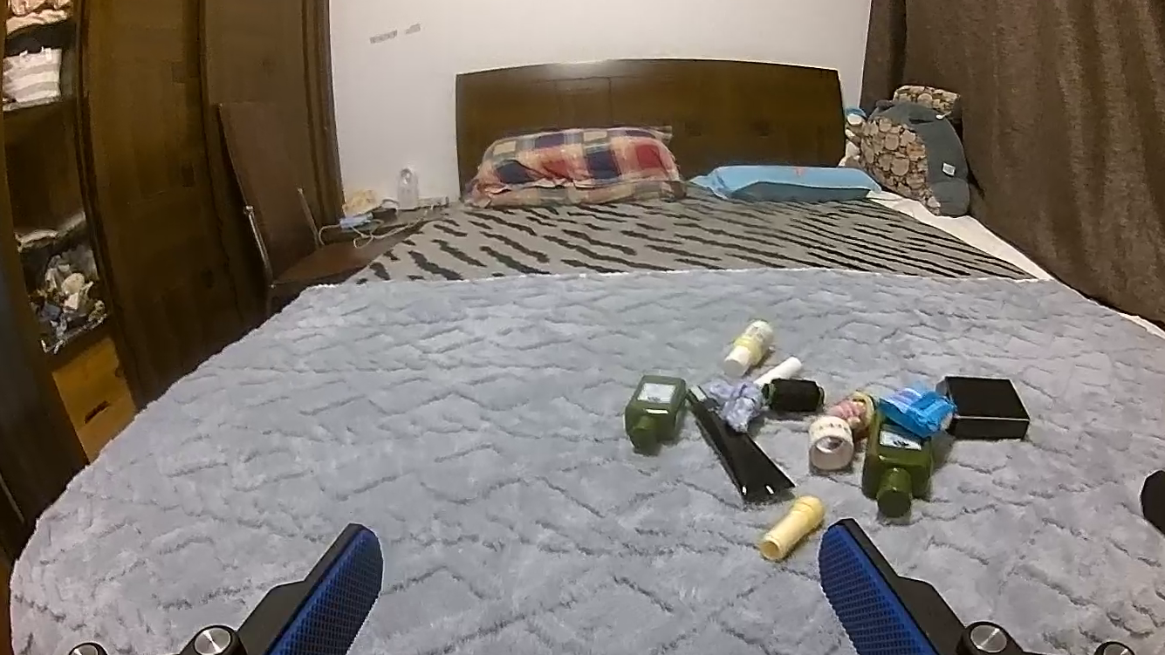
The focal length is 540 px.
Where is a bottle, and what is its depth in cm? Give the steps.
Pixel: (654, 410)
Edges: (626, 407), (679, 420)
Span in pixels = sqrt((679 - 626)**2 + (420 - 407)**2) = 55 px
True span ~ 4.3 cm
Depth = focal length * true span / span in pixels = 540 * 4.3 / 55 = 42.2 cm
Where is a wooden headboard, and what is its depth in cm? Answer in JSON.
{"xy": [727, 111], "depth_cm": 178.6}
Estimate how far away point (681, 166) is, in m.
1.852
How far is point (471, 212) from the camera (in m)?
1.531
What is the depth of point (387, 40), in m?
1.703
